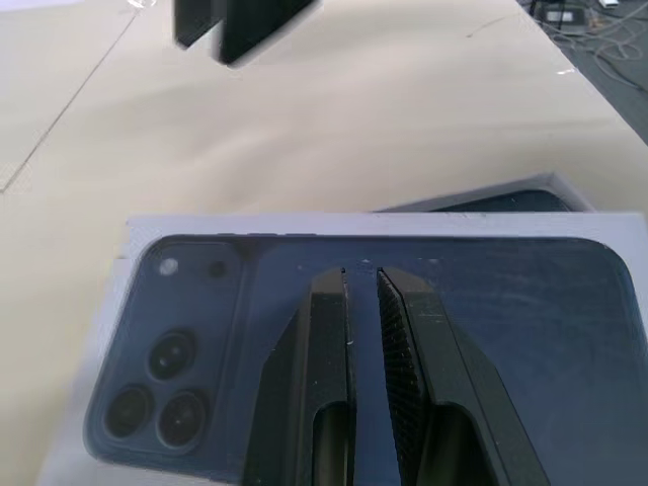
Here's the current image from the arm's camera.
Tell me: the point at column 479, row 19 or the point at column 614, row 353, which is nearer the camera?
The point at column 614, row 353
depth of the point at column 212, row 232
13.1 centimetres
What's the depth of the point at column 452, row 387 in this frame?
6.1 centimetres
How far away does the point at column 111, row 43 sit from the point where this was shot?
42.8 centimetres
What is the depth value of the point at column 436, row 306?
7.5 centimetres
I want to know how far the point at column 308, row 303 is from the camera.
7.7 centimetres
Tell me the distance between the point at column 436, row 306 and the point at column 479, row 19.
36.4 centimetres
